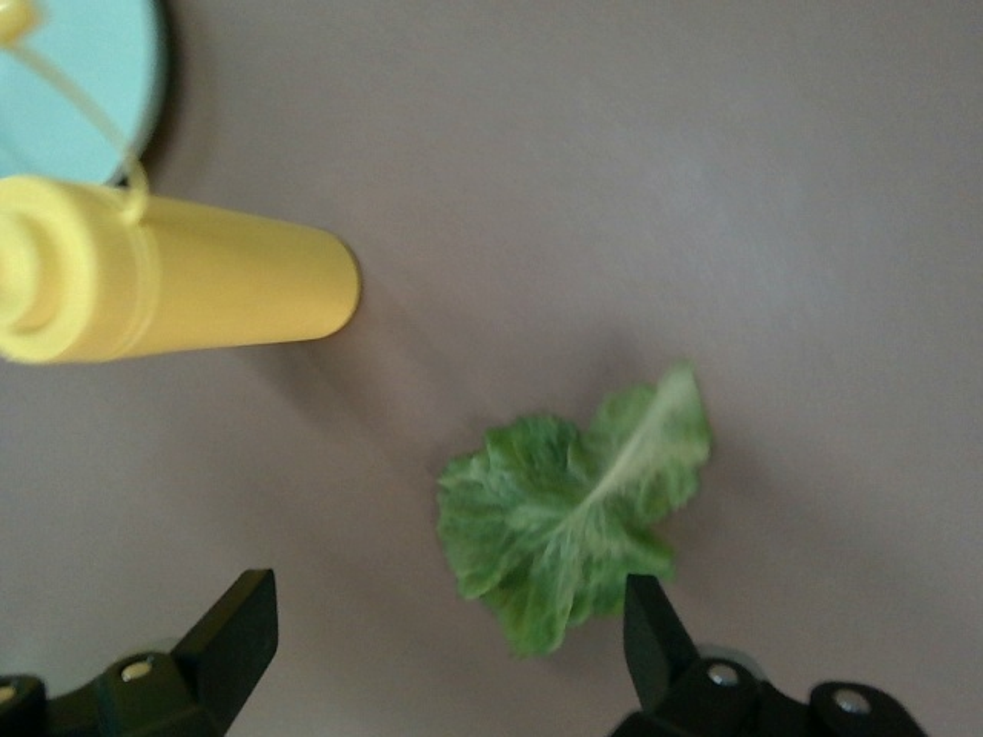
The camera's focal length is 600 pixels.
<question>Suppose one were moved onto the camera's line of sight to the other, both keeping their distances. Which of the lettuce or the yellow bottle at pixel (100, 284) would do the blocking?</question>
<answer>The yellow bottle</answer>
<question>Pushing the lettuce in a straight line until it touches the yellow bottle at pixel (100, 284): which way does the lettuce travel in the camera's view, right or left?</question>
<answer>Left</answer>
<question>If this image were mirrored top-to-bottom, would the yellow bottle at pixel (100, 284) then be to the right or left of the lettuce?</question>
<answer>Left</answer>
<question>A laser rangefinder at the camera fires one pulse that strikes both the yellow bottle at pixel (100, 284) and the lettuce. Does the reflection off the yellow bottle at pixel (100, 284) come back earlier?</question>
<answer>Yes</answer>
